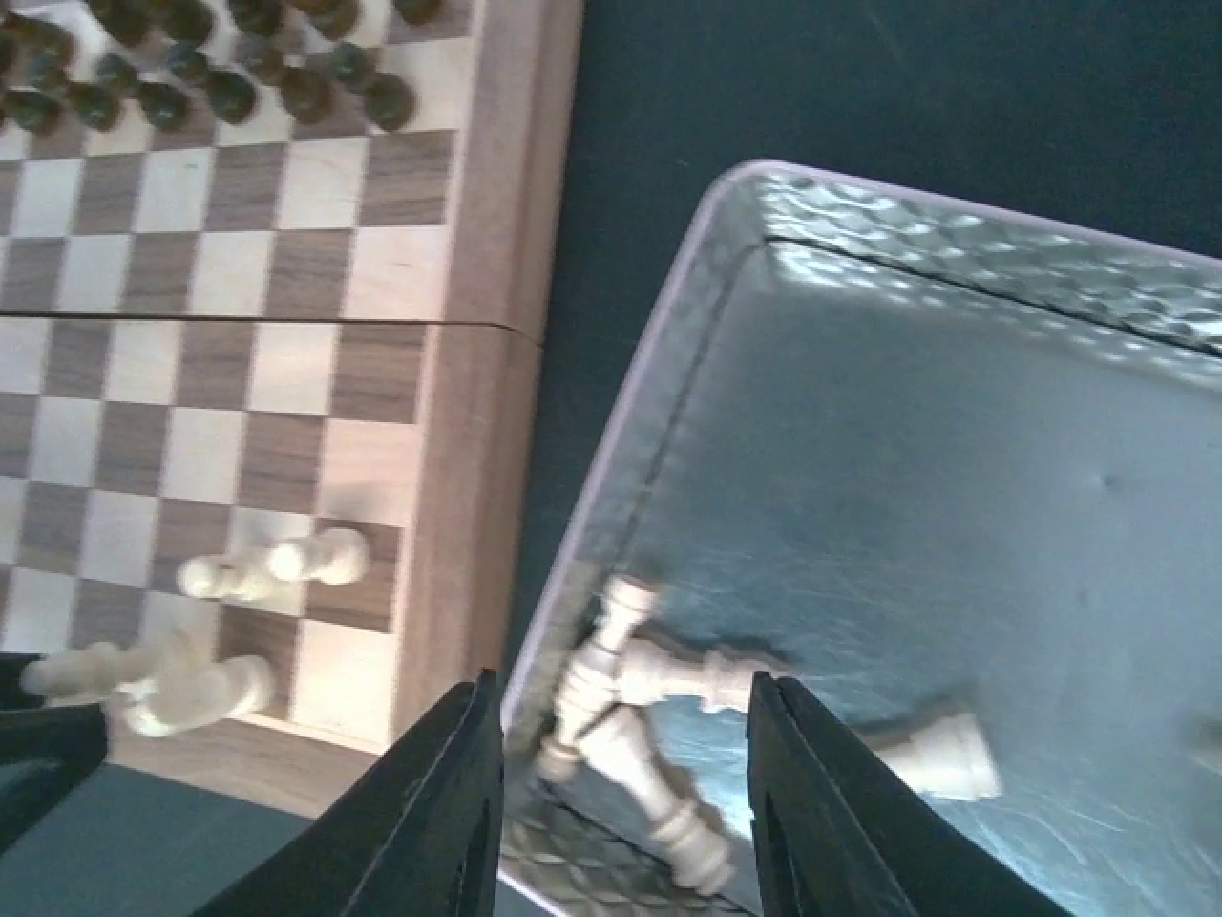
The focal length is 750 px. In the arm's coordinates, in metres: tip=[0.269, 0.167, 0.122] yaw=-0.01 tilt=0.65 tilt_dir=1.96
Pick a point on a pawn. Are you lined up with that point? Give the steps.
Pawn: at (231, 94)
Spot straight below the gripper: (738, 641)
Error right in the picture ≈ -0.151 m
Error up in the picture ≈ 0.169 m
Picture right, in the arm's axes = (cos(yaw), sin(yaw)) = (cos(-0.01), sin(-0.01)) = (1.000, -0.010)
Picture up, in the arm's axes = (-sin(yaw), cos(yaw)) = (0.010, 1.000)
Move = error right · picture right + error up · picture up = -0.151 · (1.000, -0.010) + 0.169 · (0.010, 1.000) = (-0.149, 0.171) m
Goal = tip + move = (0.269, 0.167) + (-0.149, 0.171) = (0.120, 0.338) m
Distance to move = √((-0.149)² + 0.171²) = 0.227 m
Lined up (within 0.02 m)? 0.227 ≥ 0.02, so no
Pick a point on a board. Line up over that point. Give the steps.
Board: at (273, 319)
Spot straight below the gripper: (738, 641)
Error right in the picture ≈ -0.137 m
Error up in the picture ≈ 0.096 m
Picture right, in the arm's axes = (cos(yaw), sin(yaw)) = (cos(-0.01), sin(-0.01)) = (1.000, -0.010)
Picture up, in the arm's axes = (-sin(yaw), cos(yaw)) = (0.010, 1.000)
Move = error right · picture right + error up · picture up = -0.137 · (1.000, -0.010) + 0.096 · (0.010, 1.000) = (-0.136, 0.097) m
Goal = tip + move = (0.269, 0.167) + (-0.136, 0.097) = (0.133, 0.264) m
Distance to move = √((-0.136)² + 0.097²) = 0.167 m
Lined up before moving (within 0.02 m)? 0.167 ≥ 0.02, so no
